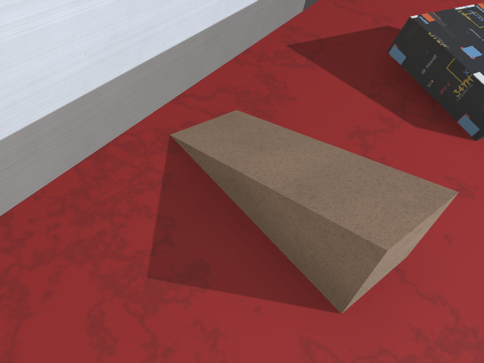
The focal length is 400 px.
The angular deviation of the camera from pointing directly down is 44°.
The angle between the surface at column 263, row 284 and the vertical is 90°.
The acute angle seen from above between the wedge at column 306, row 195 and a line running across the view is 51°.
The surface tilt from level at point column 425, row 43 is 90°.
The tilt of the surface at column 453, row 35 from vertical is 79°.
